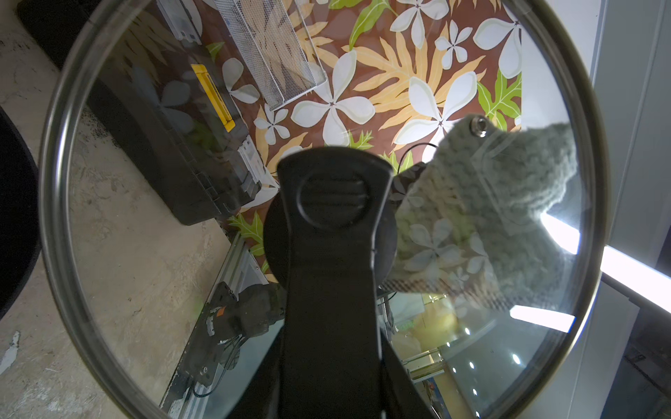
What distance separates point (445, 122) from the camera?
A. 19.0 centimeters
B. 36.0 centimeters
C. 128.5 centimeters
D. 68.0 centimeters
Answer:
D
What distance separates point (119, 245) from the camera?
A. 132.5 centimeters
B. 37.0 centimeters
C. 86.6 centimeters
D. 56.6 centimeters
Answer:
B
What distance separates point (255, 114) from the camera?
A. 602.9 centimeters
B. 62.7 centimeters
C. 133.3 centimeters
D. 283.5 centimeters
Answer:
B
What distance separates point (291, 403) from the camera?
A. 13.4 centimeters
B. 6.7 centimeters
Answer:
B
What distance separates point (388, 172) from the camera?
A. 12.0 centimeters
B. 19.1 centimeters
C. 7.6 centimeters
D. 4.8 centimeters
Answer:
C
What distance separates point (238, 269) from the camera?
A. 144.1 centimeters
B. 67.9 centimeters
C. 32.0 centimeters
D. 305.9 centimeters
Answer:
B
